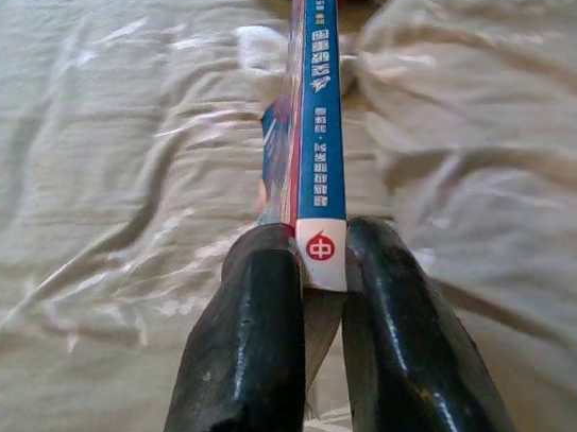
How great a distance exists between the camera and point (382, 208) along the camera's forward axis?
41.5 centimetres

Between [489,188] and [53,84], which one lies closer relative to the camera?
[489,188]

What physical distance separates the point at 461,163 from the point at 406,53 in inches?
6.09

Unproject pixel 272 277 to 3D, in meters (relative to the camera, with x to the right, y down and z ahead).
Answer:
(-0.003, 0.010, 0.069)

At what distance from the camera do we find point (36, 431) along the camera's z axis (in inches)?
12.29

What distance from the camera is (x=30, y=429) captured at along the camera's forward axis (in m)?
0.313

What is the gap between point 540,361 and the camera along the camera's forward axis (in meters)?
0.238

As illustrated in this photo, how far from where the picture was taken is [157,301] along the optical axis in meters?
0.370

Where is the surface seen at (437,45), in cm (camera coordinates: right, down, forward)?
(14.3, -16.5, 40.3)

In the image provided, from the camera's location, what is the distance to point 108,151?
47.5 centimetres

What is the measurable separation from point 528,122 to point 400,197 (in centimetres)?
12.0

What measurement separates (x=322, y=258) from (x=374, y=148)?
372 mm

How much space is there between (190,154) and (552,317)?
0.370m

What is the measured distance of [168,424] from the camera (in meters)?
0.061

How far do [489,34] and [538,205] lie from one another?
0.195m

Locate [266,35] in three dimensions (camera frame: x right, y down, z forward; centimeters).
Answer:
(-3.0, -23.6, 54.9)

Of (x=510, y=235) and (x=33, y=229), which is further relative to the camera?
(x=33, y=229)

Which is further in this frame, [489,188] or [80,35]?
[80,35]

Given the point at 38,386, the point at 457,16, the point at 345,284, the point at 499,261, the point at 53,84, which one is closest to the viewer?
the point at 345,284

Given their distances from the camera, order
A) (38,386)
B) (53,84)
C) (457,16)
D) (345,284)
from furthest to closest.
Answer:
(53,84), (457,16), (38,386), (345,284)

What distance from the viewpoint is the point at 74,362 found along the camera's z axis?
340mm

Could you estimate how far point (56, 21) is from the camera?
23.88 inches

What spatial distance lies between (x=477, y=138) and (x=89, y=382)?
14.14 inches
